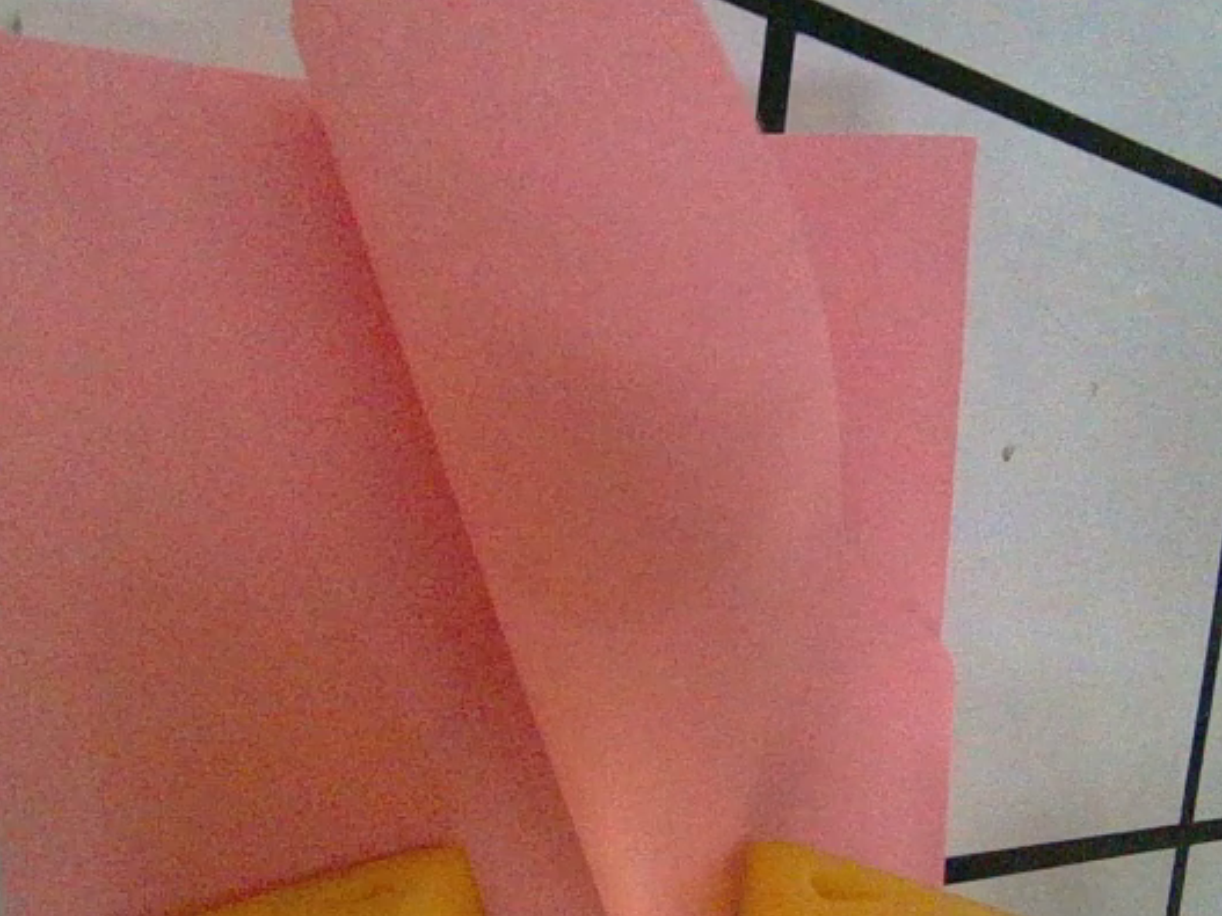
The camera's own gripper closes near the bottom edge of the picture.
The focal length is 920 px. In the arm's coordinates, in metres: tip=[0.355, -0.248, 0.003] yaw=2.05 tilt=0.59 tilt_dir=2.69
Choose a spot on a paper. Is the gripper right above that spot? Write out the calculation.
Paper: at (671, 369)
Spot straight below the gripper: (591, 884)
Offset right in the picture ≈ 0.003 m
Offset up in the picture ≈ 0.052 m
Picture right, in the arm's axes = (cos(yaw), sin(yaw)) = (cos(2.05), sin(2.05)) = (-0.461, 0.887)
Picture up, in the arm's axes = (-sin(yaw), cos(yaw)) = (-0.887, -0.461)
Move = offset right × picture right + offset up × picture up = 0.003 × (-0.461, 0.887) + 0.052 × (-0.887, -0.461) = (-0.048, -0.021) m
New position = tip + move = (0.355, -0.248) + (-0.048, -0.021) = (0.307, -0.269) m
Length of the move = √((-0.048)² + (-0.021)²) = 0.052 m
Lined up (within 0.02 m)? 0.052 ≥ 0.02, so no
